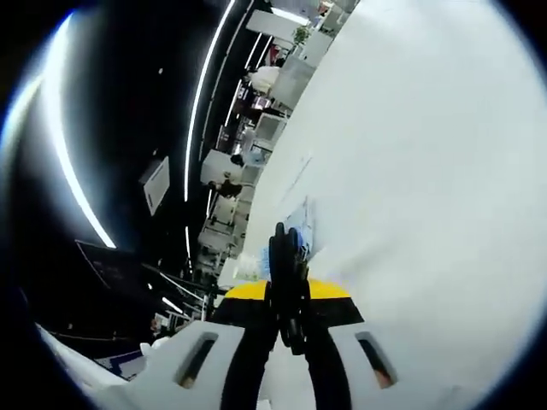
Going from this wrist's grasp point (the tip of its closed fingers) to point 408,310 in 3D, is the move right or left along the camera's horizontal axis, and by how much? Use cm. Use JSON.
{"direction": "right", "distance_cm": 9.3}

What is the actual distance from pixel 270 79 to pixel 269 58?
3688 millimetres

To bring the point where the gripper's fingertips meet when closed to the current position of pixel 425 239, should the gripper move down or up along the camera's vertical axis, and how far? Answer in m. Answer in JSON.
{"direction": "up", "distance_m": 0.022}

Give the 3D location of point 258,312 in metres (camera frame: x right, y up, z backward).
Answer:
(-0.011, -0.050, -0.068)

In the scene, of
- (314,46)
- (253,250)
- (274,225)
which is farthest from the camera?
(314,46)

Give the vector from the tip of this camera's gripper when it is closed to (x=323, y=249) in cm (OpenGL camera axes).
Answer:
(5.1, -2.1, -13.6)

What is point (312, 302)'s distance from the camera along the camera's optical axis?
0.074 meters

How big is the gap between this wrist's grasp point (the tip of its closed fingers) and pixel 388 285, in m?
0.091

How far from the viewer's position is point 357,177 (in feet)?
0.782

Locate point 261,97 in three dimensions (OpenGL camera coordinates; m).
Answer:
(-0.412, 1.947, -3.037)

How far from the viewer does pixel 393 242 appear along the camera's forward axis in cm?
14.8

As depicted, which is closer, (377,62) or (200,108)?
(377,62)

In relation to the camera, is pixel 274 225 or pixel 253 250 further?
pixel 253 250

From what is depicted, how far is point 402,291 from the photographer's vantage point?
0.116 m

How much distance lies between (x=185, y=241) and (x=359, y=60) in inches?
236.94

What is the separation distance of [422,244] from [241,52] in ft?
21.951

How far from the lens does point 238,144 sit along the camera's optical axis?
12.270ft

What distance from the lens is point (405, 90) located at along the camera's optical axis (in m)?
0.167

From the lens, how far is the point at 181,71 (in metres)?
2.537

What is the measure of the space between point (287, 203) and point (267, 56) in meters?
6.211

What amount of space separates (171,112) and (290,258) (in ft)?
13.545

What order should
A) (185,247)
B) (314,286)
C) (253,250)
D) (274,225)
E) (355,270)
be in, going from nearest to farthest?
(314,286) < (355,270) < (274,225) < (253,250) < (185,247)

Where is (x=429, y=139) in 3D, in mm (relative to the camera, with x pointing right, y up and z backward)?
(147, 60, -129)

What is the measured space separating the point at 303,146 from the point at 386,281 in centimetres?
46.2

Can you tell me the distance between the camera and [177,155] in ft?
12.621

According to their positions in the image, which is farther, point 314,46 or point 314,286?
point 314,46

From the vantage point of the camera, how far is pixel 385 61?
212 mm
